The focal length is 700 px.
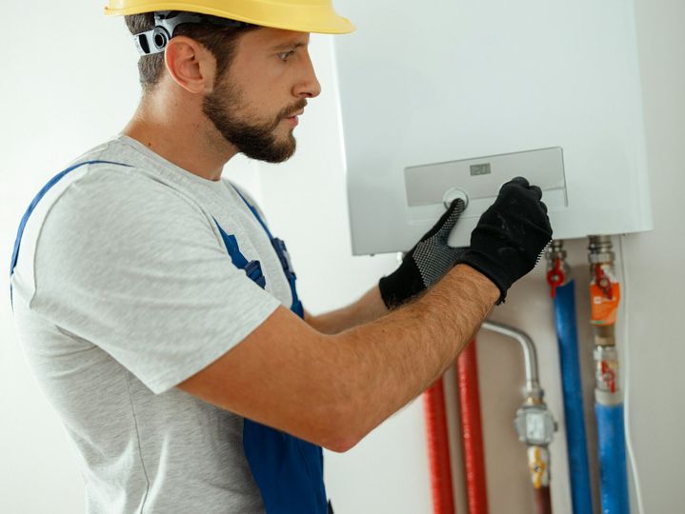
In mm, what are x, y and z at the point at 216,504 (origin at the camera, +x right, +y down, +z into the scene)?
(-150, 297, 838)

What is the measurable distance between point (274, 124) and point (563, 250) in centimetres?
55

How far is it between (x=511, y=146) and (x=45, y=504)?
4.51 ft

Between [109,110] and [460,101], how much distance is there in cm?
90

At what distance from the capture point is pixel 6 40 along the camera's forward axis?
1604 millimetres

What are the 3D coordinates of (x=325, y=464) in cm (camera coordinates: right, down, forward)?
(-3, 42, 140)

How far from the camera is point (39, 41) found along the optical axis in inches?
62.6

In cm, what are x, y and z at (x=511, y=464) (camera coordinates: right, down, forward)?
(31, 38, 129)

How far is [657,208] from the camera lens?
1182 mm

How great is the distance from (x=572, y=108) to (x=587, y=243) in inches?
13.1

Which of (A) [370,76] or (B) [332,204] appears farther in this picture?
(B) [332,204]

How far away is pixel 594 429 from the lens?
1242mm

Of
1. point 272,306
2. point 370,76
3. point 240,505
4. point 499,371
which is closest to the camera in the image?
point 272,306

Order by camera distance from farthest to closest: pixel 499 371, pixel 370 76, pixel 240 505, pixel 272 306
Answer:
pixel 499 371 > pixel 370 76 > pixel 240 505 > pixel 272 306

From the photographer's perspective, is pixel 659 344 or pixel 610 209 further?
pixel 659 344

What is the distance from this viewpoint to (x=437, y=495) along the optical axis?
51.0 inches

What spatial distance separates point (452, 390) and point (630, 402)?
310 mm

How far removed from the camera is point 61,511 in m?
1.65

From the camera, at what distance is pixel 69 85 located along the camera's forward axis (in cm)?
158

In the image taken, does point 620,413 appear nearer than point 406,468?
Yes

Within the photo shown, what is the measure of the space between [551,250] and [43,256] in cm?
79

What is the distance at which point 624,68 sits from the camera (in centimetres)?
94

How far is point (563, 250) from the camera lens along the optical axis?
3.83 feet
